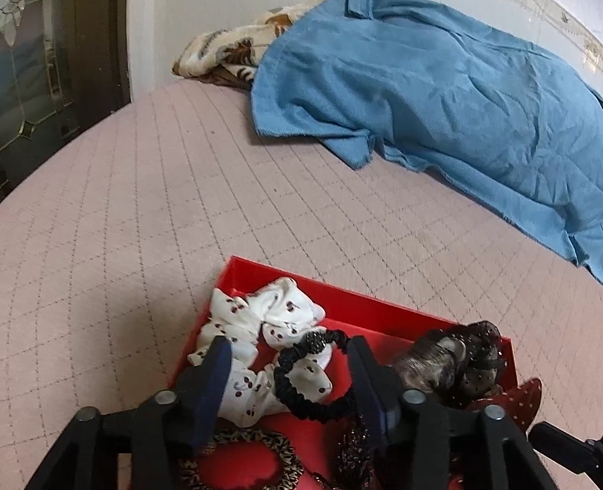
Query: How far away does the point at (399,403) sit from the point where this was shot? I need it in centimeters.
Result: 7.0cm
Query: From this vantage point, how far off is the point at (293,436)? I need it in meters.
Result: 0.135m
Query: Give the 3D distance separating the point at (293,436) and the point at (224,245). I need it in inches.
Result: 6.4in
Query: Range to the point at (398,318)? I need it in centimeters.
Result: 18.5cm
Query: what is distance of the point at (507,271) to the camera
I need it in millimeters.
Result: 294mm
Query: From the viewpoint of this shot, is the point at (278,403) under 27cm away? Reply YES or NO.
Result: YES
